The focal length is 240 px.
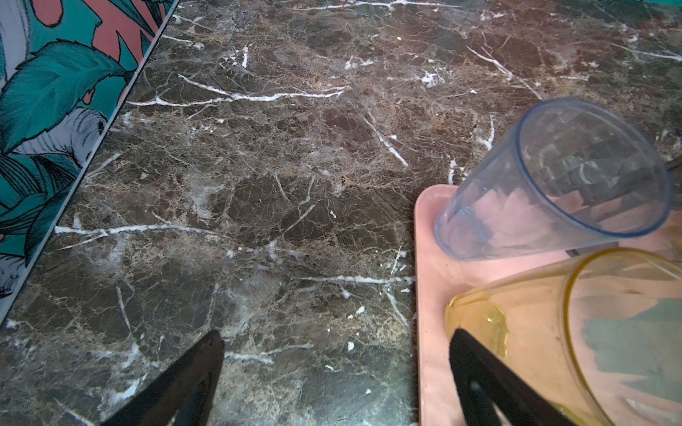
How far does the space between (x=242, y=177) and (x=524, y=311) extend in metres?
0.271

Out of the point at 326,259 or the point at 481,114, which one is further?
the point at 481,114

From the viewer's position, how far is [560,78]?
0.353 meters

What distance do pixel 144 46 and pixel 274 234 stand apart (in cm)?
40.2

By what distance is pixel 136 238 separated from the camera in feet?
0.823

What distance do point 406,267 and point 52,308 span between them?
13.54 inches

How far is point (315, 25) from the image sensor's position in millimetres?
375

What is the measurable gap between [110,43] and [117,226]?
0.271 m

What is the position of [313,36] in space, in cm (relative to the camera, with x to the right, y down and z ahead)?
(-3.0, -24.2, 36.6)

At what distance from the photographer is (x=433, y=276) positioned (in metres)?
0.245

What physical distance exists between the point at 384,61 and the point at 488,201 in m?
0.276

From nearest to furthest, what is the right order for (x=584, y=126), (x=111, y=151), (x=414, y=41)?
(x=584, y=126) < (x=111, y=151) < (x=414, y=41)

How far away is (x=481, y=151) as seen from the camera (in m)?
0.303

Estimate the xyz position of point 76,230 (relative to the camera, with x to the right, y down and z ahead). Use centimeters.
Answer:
(-27.1, 2.4, 25.2)

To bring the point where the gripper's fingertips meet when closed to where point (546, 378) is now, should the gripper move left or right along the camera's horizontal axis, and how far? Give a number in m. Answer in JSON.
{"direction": "right", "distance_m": 0.101}

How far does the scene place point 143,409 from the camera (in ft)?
0.197

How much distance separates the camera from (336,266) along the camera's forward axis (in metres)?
0.248

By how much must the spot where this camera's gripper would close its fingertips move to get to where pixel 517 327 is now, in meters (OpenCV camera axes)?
(0.102, 0.012, 0.039)

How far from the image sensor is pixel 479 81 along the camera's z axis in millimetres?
346

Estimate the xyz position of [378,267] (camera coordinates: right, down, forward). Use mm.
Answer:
(47, 60, 249)

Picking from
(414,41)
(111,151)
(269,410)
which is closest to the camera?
(269,410)

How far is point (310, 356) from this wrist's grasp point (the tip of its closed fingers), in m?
0.149

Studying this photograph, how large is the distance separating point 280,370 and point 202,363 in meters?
0.160

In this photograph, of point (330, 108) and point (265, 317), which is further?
point (330, 108)

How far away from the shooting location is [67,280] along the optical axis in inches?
9.24

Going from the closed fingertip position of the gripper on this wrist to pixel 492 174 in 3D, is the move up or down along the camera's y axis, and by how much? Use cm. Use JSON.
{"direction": "up", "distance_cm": 6.9}

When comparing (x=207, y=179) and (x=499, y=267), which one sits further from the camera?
(x=207, y=179)
